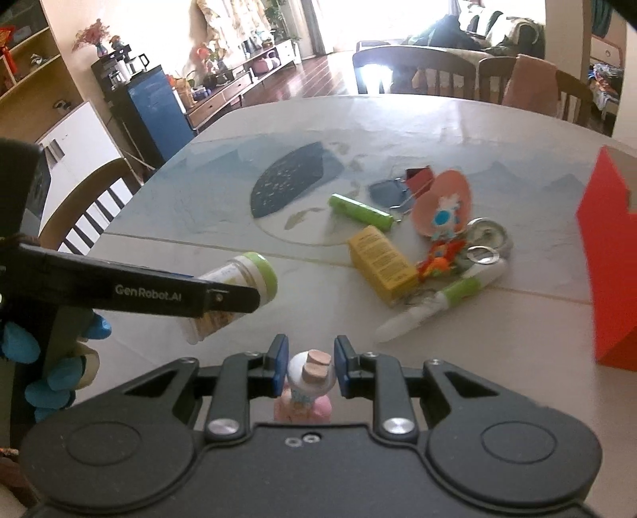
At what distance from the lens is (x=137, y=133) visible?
1.875 meters

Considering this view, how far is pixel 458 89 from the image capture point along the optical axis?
0.784 metres

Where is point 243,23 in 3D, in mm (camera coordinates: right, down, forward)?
(-873, -3093, 2656)

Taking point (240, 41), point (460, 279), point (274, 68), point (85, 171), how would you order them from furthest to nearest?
1. point (274, 68)
2. point (240, 41)
3. point (85, 171)
4. point (460, 279)

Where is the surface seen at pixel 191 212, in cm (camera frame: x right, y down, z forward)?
(-18.6, -9.0, 42.0)

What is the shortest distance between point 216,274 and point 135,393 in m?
0.150

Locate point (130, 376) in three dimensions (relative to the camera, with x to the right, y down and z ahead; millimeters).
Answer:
(-199, 114, 264)

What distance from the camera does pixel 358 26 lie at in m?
3.276

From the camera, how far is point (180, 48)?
2.169m

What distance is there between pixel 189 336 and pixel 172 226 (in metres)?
0.281

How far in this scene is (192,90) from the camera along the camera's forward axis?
2373mm

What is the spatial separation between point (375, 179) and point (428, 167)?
0.102 m

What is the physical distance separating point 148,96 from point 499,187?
2428 mm

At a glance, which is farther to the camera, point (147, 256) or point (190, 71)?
point (190, 71)

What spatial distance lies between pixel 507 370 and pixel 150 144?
252.0 centimetres

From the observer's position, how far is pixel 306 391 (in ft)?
0.386

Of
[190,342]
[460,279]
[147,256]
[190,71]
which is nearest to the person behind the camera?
[190,342]

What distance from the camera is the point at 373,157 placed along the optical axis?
0.401 metres

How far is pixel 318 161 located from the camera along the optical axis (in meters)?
0.424

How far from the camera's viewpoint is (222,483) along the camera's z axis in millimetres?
40

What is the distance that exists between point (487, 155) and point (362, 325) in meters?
0.320

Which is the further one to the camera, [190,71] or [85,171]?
[190,71]

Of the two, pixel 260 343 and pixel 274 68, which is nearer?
pixel 260 343
